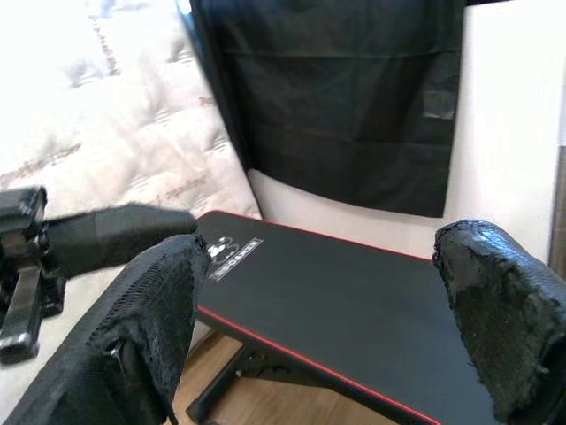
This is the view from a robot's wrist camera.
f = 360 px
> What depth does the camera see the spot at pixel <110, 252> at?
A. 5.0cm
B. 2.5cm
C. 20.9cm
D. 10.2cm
C
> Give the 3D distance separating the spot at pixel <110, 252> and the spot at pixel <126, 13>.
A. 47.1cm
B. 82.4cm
B
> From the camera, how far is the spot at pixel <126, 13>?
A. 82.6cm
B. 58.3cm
A
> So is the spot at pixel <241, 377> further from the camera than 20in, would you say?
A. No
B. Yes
B
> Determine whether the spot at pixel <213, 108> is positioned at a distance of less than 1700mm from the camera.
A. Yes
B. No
A
